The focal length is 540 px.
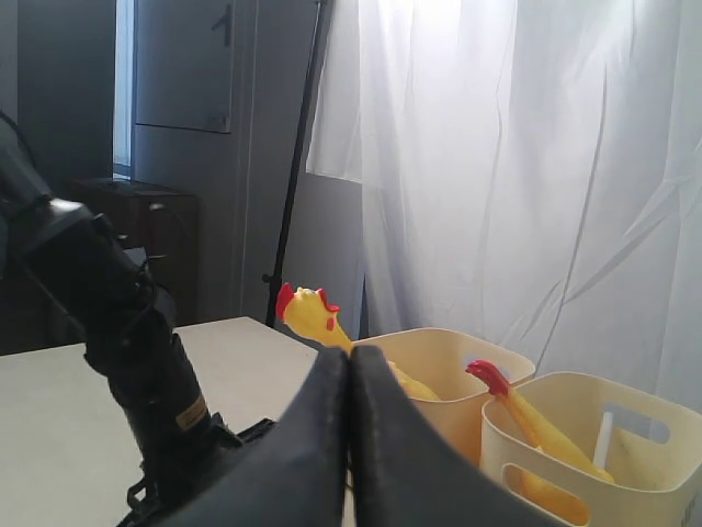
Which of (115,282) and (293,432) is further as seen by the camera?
(115,282)

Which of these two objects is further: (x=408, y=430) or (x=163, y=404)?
(x=163, y=404)

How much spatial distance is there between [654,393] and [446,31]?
70.3cm

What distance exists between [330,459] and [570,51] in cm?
89.3

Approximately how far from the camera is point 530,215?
2.928 feet

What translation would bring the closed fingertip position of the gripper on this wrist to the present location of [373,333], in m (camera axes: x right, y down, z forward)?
(0.061, 0.195, 1.213)

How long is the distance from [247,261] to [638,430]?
139.3 cm

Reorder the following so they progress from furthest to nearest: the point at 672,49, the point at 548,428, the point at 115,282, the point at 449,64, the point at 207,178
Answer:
the point at 207,178, the point at 449,64, the point at 672,49, the point at 548,428, the point at 115,282

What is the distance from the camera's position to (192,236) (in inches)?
80.10

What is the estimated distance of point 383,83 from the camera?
1.172 meters

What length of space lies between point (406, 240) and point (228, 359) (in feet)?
1.422

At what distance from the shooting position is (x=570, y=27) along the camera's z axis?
83.4cm

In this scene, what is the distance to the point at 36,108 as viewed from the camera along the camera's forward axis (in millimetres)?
1949

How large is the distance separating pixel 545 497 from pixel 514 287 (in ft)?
1.584

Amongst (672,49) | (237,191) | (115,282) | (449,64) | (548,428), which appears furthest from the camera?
(237,191)

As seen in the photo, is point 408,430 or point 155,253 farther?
point 155,253

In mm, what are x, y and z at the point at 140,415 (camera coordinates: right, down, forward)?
(-150, 126, 393)

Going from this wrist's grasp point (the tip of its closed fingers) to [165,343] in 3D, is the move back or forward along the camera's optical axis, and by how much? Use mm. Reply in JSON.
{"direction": "forward", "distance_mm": 275}

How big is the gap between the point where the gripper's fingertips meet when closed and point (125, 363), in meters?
0.307

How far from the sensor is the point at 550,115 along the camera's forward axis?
862 mm

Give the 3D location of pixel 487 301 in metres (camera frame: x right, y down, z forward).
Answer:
(0.247, 0.107, 0.964)

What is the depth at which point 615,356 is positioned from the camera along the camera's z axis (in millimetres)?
796

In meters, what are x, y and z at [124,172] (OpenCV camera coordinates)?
(-0.983, -0.298, 2.378)

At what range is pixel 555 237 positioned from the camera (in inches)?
33.83

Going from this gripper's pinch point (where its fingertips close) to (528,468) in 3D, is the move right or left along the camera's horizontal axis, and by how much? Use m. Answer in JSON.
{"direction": "right", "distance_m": 0.157}

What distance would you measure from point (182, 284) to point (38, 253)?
1742mm

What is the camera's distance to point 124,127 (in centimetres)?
236.8
